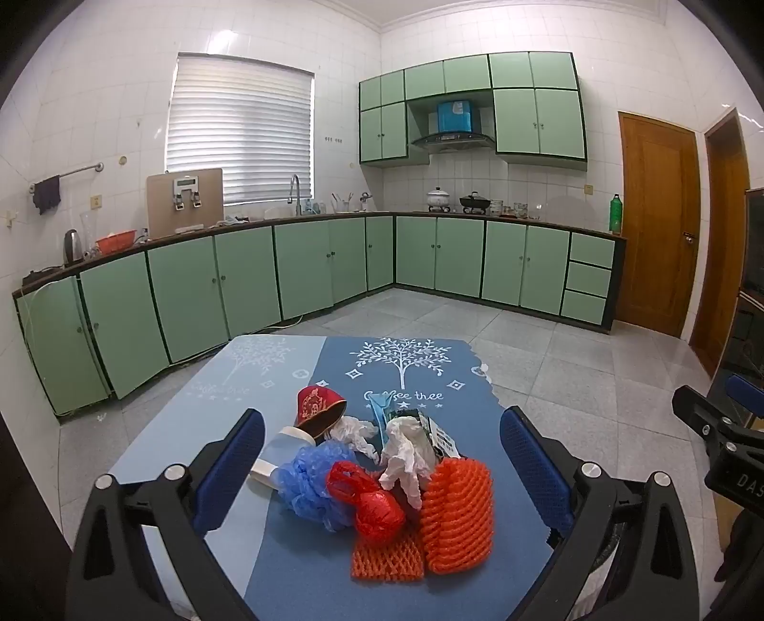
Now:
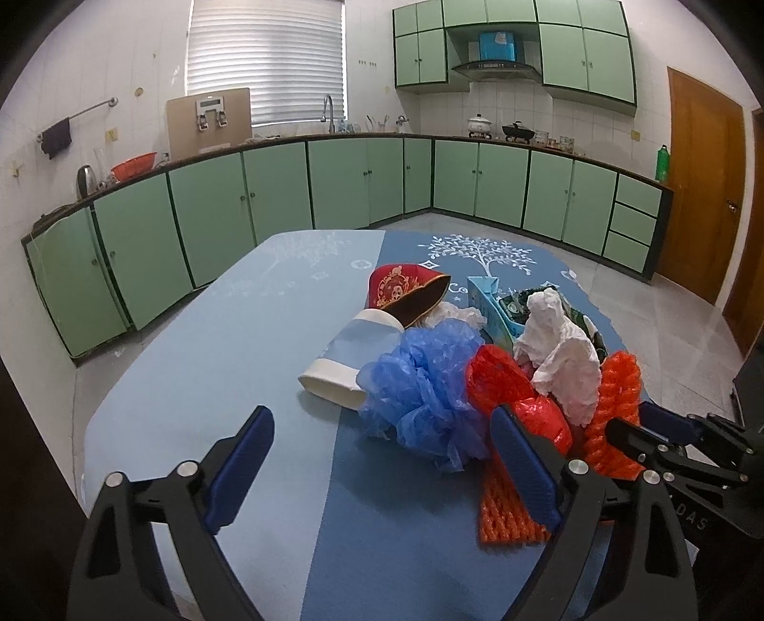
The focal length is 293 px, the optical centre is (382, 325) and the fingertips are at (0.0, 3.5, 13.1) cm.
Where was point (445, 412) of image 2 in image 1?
[315, 498]
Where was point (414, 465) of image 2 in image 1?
[314, 527]
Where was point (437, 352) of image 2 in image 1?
[310, 465]
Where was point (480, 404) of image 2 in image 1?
[336, 495]
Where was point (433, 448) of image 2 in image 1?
[315, 518]
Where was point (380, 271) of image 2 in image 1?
[304, 390]
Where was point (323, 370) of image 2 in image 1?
[259, 467]
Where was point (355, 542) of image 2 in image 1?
[276, 569]
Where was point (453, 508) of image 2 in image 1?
[337, 554]
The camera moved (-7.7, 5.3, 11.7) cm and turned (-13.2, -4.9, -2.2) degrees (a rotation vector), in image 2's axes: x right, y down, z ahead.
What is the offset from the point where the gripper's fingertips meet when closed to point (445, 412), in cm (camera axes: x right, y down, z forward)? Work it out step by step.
In image 1: (315, 498)
Lens distortion: too large to triangulate
Depth by eye ~ 14.7 cm
Right of the camera ~ 3.3 cm
Down from the camera ~ 4.6 cm
Offset = (right, down, depth) - fingertips = (3.3, 4.6, 14.7) - (0.0, 3.5, 13.1) = (3.3, 1.1, 1.6) cm
Between the fingers? maybe
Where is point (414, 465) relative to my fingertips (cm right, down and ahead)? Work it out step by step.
In image 1: (314, 527)
Lens distortion: too large to triangulate
Depth by eye ~ 18.5 cm
Right of the camera ~ 2.2 cm
Down from the camera ~ 9.6 cm
Offset = (right, down, depth) - fingertips = (2.2, 9.6, 18.5) - (0.0, 3.5, 13.1) = (2.2, 6.1, 5.4) cm
Between the fingers? no
